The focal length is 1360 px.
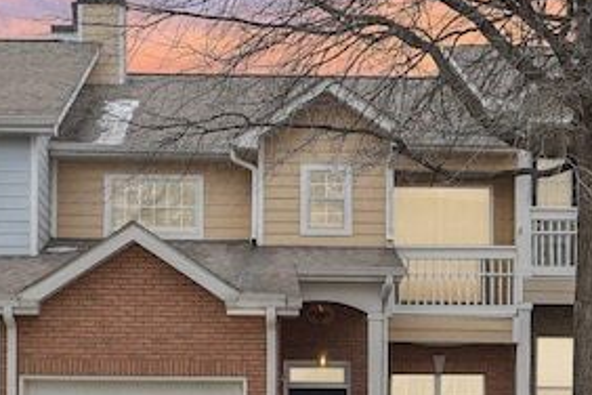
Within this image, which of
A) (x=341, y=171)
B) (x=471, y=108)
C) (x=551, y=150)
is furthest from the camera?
(x=341, y=171)

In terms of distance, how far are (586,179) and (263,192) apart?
28.1 feet

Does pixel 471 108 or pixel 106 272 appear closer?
pixel 471 108

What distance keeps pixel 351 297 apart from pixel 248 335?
235 cm

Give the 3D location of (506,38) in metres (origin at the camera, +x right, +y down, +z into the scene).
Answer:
(1.98, -1.48, 12.87)

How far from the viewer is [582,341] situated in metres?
13.4

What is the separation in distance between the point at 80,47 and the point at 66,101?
11.4 ft

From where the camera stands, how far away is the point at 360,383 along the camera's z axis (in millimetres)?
20830

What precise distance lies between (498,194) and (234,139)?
455cm

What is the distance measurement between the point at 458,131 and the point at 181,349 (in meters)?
5.51

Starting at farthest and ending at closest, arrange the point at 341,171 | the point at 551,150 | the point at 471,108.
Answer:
the point at 341,171 > the point at 551,150 > the point at 471,108

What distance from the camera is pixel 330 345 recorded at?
20.9 meters

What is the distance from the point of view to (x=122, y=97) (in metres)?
23.8

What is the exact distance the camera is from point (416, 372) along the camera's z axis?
2194 cm

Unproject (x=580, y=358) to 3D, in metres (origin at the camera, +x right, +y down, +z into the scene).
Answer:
(2.82, 1.59, 13.42)

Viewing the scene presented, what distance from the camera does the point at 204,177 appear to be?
71.3 ft

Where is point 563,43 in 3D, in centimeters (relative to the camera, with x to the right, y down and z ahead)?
(244, -140, 1250)

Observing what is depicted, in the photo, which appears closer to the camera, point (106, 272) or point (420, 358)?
point (106, 272)

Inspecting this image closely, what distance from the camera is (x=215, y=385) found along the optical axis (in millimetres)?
17540

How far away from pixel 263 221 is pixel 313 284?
6.78 ft

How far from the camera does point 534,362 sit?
2220cm

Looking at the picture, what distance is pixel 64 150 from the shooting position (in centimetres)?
2118
